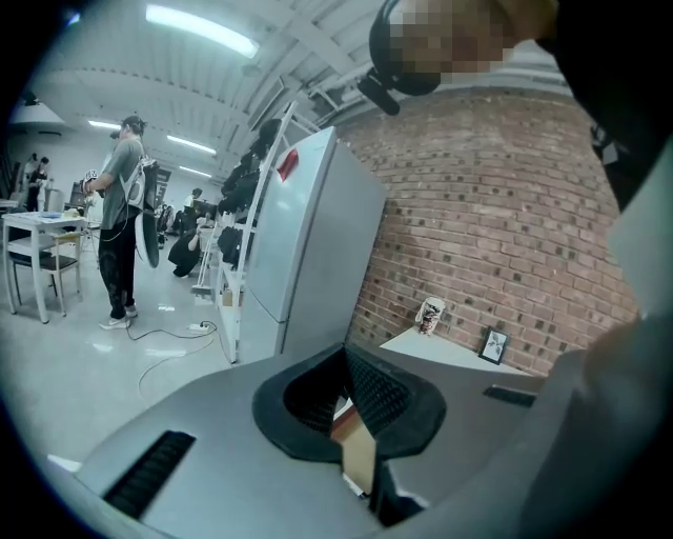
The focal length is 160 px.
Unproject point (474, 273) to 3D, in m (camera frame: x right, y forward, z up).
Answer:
(0.646, 0.626, -0.030)

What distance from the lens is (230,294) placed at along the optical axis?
54.89 inches

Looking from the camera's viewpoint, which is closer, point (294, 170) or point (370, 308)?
point (294, 170)

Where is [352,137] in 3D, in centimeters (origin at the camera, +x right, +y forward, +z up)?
(12.7, 128.7, 125.8)

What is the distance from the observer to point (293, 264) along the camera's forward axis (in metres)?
0.587

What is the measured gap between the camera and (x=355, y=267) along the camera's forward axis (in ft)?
2.903

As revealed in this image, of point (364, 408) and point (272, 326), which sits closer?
point (364, 408)

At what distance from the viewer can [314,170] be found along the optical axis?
548 mm

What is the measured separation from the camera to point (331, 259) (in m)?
0.728

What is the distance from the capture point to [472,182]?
25.18 inches

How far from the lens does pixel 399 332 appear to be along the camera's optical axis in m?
0.849

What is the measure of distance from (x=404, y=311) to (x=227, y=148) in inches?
184.45

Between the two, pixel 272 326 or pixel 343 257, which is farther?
pixel 343 257

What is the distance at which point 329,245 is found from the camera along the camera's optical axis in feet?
2.286

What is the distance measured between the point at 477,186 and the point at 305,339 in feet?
3.910

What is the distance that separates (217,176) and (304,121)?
5.005 meters

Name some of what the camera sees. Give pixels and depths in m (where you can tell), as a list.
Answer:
- brick wall (495, 226)
- cup (429, 315): 0.654 m

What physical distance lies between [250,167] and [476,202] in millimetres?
1807
